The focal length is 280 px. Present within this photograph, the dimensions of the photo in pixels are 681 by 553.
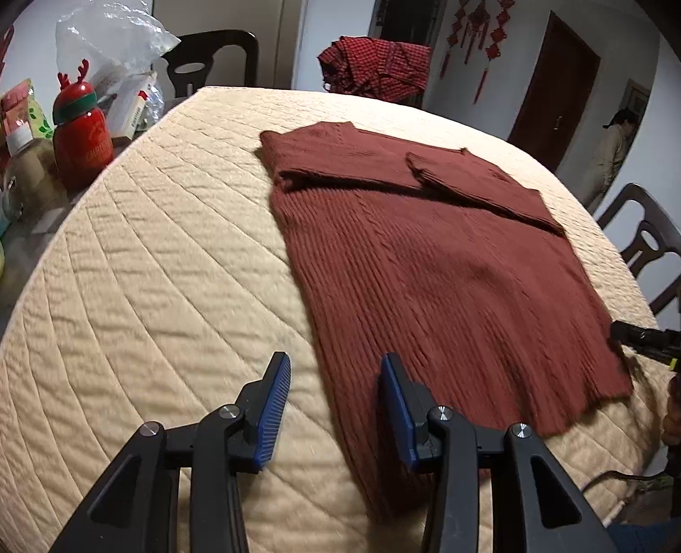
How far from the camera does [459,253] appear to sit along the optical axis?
18.7 centimetres

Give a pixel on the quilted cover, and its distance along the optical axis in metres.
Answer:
(158,293), 0.134 metres

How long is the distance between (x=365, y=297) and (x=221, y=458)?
0.112 m

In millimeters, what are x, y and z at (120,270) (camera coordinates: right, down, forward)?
(-143, -6, 138)

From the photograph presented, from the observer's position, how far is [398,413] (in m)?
0.084

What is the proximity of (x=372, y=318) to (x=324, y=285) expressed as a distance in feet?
0.109

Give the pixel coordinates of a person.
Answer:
(612,154)

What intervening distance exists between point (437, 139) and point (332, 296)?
1.372ft

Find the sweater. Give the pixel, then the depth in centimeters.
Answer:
(428, 266), 17.4 centimeters

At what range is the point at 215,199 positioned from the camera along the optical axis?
199 millimetres

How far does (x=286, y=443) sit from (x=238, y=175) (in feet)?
0.718

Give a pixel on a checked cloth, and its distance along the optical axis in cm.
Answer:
(379, 71), 86.5 cm

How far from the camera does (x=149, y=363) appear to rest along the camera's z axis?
0.352ft

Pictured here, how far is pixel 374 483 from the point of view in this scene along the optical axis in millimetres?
91

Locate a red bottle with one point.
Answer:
[82,131]

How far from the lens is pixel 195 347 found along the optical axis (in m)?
0.119

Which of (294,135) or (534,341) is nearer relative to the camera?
(534,341)

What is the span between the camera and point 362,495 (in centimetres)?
8.8

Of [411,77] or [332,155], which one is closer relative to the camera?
[332,155]

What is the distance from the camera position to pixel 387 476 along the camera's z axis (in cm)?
9.3

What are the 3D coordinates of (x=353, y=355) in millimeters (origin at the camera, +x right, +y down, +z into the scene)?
(6, 38, 129)

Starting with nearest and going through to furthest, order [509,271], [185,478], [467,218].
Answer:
[185,478]
[509,271]
[467,218]
